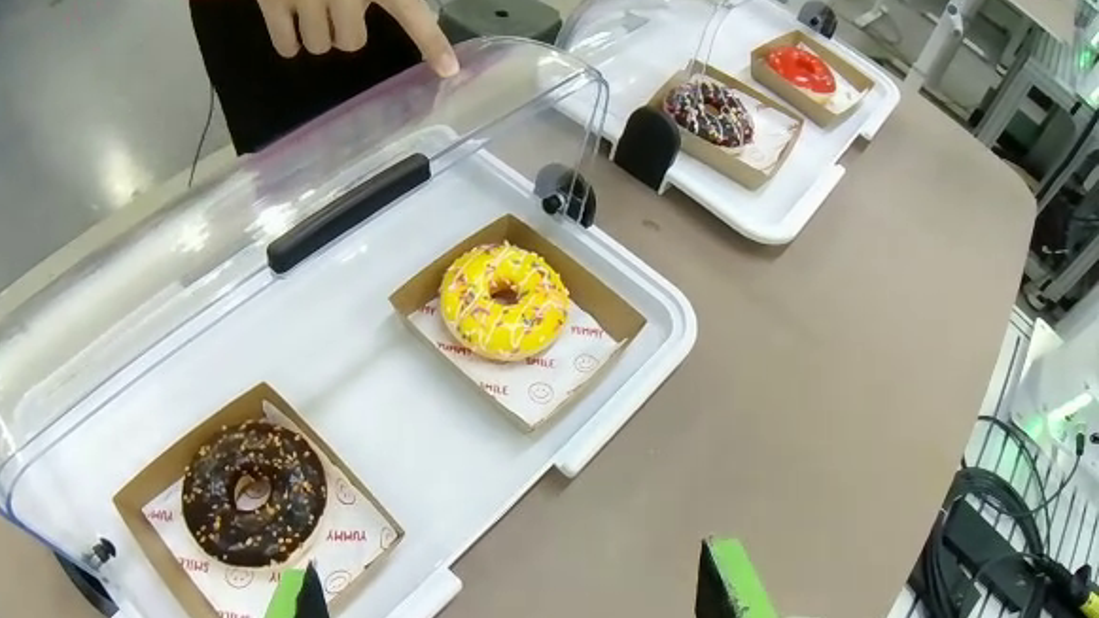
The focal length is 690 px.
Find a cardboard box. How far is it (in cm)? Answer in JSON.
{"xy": [617, 322], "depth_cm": 50.9}
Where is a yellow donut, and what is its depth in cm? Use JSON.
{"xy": [504, 303], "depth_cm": 49.8}
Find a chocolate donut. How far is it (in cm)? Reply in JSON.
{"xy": [256, 452], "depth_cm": 40.7}
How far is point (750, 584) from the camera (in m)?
0.119
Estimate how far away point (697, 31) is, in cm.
51.1
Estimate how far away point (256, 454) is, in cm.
40.6
